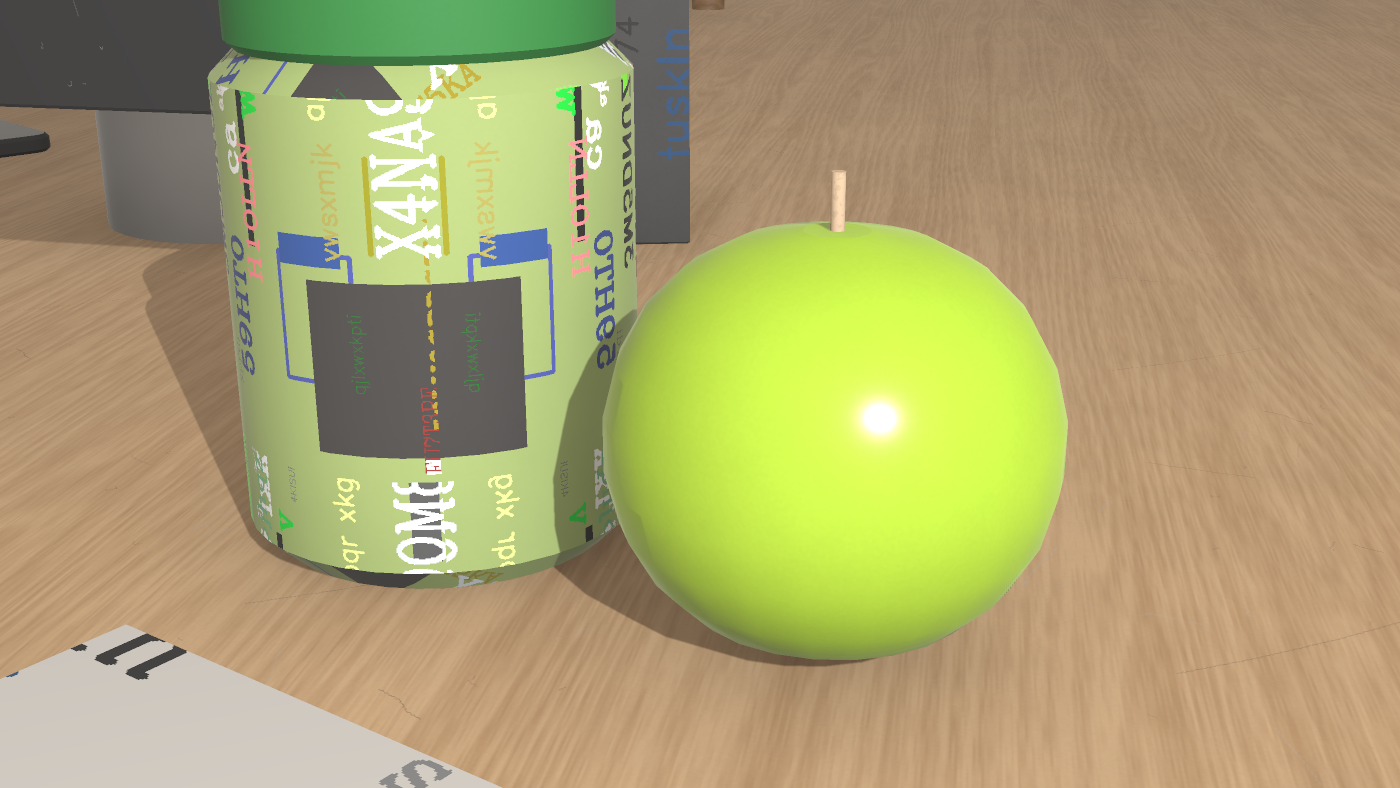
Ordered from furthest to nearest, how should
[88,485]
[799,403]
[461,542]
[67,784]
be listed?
[88,485] → [461,542] → [799,403] → [67,784]

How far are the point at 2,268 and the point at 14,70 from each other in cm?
13.8

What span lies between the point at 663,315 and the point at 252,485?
0.106 meters

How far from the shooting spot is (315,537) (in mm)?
315

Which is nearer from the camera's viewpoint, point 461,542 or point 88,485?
point 461,542

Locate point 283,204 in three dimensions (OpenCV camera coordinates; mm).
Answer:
(-75, -34, 294)

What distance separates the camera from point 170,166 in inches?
22.92

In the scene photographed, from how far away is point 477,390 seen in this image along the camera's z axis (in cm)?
30.2

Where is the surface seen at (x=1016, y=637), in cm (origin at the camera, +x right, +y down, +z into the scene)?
(5.8, 4.5, 29.9)

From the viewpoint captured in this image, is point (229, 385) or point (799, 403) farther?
point (229, 385)

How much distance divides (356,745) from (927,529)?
0.101 metres

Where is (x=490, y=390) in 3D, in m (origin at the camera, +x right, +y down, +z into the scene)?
(-0.039, -0.001, 0.303)

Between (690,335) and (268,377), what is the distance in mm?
93

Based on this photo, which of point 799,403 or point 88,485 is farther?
point 88,485

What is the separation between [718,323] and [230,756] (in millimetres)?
108

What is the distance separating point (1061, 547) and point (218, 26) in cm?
25.1

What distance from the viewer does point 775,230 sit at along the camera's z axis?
0.931ft

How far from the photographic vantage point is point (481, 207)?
291mm

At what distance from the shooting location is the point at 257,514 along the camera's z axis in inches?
12.98

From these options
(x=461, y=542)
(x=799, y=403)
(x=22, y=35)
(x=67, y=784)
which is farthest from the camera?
(x=22, y=35)

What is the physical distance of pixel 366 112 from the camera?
283 mm

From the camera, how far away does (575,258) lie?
1.003 feet

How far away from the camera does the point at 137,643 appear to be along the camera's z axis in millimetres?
214
